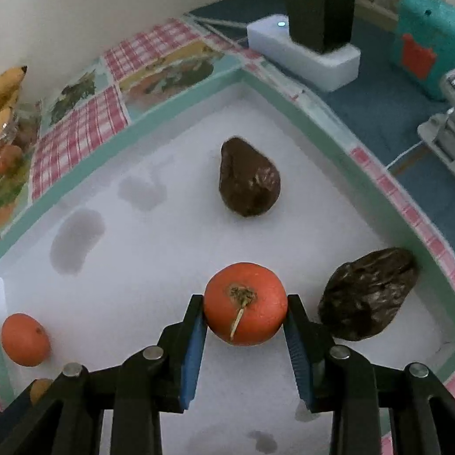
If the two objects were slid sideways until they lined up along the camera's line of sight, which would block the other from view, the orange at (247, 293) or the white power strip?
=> The orange.
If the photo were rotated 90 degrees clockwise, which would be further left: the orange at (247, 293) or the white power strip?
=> The orange.
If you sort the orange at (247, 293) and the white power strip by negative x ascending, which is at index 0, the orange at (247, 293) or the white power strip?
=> The white power strip.
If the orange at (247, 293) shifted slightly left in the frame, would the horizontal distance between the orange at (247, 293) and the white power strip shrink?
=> No.
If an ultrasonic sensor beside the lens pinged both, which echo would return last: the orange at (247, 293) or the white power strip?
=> The white power strip.
